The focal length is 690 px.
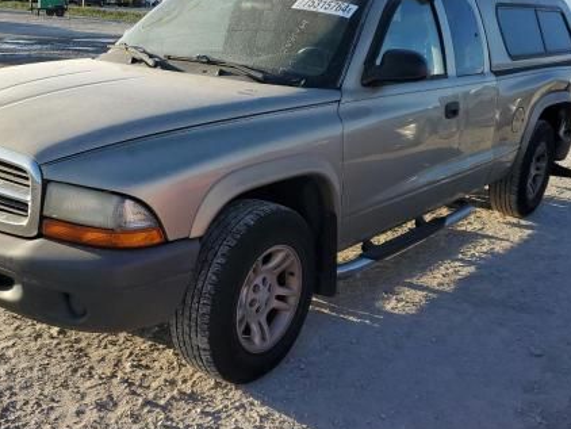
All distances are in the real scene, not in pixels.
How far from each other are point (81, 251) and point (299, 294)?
1.21 metres

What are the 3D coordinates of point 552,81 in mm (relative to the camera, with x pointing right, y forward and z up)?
(2192, 5892, 1091)

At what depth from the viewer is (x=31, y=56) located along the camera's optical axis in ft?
48.0

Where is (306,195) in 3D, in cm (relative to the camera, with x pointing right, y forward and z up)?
(10, 342, 9)

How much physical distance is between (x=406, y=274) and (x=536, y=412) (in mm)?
1584

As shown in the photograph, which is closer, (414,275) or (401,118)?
(401,118)

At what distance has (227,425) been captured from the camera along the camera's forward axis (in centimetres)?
286

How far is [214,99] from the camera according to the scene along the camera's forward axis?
10.1ft

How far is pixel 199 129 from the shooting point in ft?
9.29

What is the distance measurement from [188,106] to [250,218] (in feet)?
1.83

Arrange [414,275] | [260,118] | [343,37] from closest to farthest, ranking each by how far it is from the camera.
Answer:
[260,118] < [343,37] < [414,275]

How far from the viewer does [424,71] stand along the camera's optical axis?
3613 mm

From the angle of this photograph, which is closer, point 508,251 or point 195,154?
point 195,154

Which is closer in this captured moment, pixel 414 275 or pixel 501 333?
pixel 501 333

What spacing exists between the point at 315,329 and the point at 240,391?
2.48 feet

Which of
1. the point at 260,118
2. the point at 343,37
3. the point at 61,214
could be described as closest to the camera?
the point at 61,214

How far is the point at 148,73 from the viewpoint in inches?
142

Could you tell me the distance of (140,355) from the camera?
3300mm

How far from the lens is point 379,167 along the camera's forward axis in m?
3.78

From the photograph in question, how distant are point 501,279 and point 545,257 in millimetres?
669

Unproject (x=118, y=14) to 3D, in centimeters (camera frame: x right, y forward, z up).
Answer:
(-1033, 4215, 1238)

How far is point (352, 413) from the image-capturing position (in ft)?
9.90

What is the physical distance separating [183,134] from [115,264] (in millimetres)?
621
